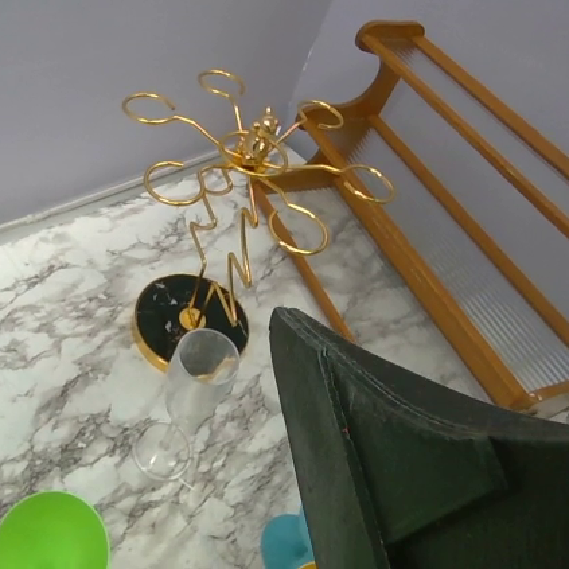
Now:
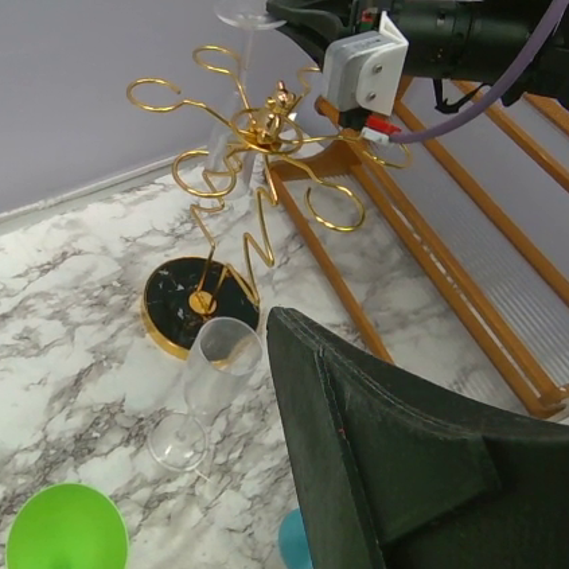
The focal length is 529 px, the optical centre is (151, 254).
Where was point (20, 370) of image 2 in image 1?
[8, 382]
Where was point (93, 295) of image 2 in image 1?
[80, 307]
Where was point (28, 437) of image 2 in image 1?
[15, 448]
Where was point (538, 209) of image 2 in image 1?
[510, 220]
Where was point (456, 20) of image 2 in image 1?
moved
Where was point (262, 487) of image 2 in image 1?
[245, 495]
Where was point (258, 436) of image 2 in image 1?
[241, 445]
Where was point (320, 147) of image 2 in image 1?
[303, 160]
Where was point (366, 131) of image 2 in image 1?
moved
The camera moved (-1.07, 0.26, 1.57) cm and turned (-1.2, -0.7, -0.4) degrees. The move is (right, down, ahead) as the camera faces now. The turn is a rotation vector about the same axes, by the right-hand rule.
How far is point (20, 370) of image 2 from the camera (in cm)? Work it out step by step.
Match in image 1: (8, 382)
Lens distortion: small
With the camera's turn undone = (8, 382) rotated by (1.2, 0.7, 0.4) degrees = (15, 369)
Shift in x = 15 - 20 = -5 px, too small to triangulate
Depth by eye ≈ 60.4 cm
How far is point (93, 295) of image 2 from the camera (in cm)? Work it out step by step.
Match in image 1: (80, 307)
Lens distortion: small
With the camera's turn undone = (80, 307) rotated by (1.2, 0.7, 0.4) degrees = (86, 295)
Shift in x = 86 - 93 = -7 px, too small to triangulate
Depth by eye ≈ 68.7 cm
